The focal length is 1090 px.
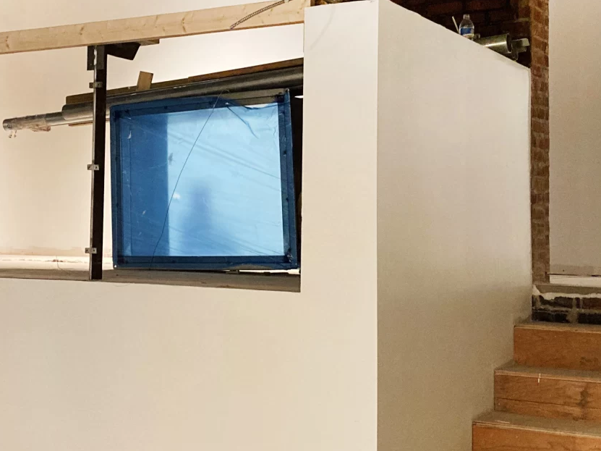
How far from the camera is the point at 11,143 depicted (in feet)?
32.5

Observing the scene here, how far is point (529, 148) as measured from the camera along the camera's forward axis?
4907 mm

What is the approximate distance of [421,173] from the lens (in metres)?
3.54

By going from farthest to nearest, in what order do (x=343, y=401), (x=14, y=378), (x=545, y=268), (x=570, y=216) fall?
(x=570, y=216) → (x=545, y=268) → (x=14, y=378) → (x=343, y=401)

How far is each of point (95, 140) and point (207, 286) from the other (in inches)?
27.2

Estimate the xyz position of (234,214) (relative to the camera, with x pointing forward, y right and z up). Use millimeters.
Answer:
(4030, -246, 41)

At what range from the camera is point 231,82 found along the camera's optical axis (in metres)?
4.00

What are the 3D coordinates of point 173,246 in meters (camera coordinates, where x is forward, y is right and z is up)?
(4.18, -0.49, -0.08)

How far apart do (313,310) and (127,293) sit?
2.34 ft

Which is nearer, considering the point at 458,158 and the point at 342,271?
the point at 342,271

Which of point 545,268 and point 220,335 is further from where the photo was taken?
point 545,268

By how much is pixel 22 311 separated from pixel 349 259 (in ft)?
4.35

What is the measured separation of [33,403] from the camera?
3828 mm

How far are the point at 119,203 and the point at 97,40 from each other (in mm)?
804

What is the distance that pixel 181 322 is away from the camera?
3.54m

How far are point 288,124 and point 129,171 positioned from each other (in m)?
0.75

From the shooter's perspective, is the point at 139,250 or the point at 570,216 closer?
the point at 139,250

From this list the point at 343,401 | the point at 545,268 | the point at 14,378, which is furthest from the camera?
the point at 545,268

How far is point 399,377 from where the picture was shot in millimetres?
3351

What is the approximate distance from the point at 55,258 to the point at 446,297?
4.96 m

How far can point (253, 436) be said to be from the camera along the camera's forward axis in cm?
340

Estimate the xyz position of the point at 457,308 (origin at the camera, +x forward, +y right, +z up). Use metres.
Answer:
(3.86, 0.54, -0.29)

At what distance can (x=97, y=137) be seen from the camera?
3855 millimetres
